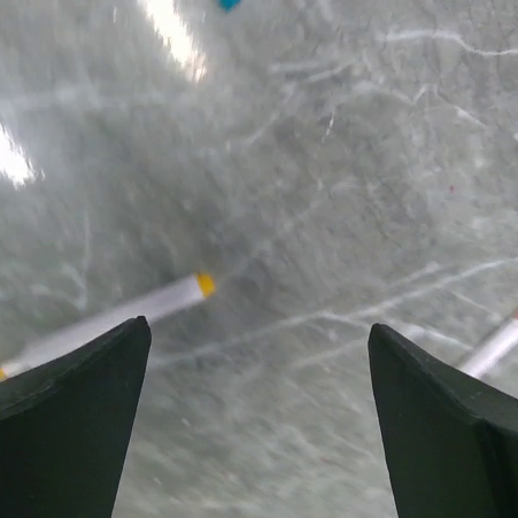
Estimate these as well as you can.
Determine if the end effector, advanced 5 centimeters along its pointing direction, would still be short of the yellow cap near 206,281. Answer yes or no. yes
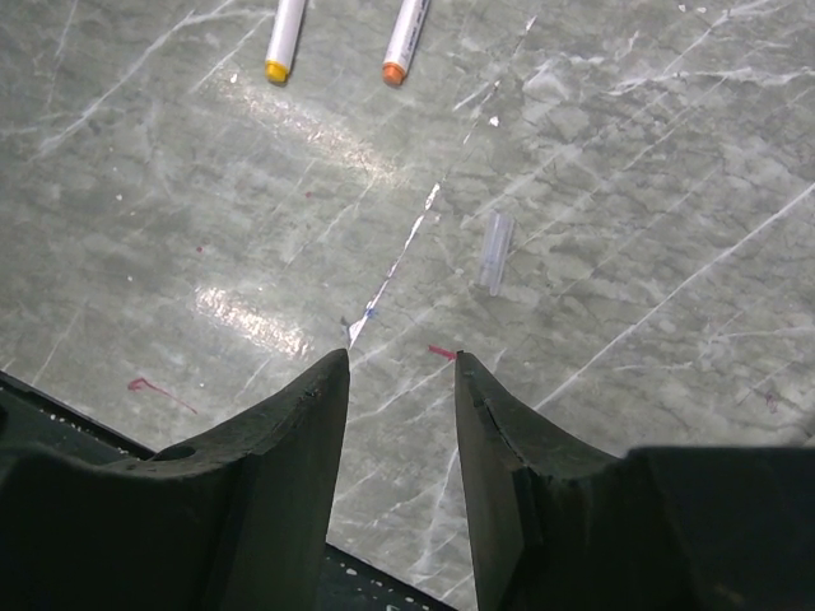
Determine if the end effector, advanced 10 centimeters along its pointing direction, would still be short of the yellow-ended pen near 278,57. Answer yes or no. yes
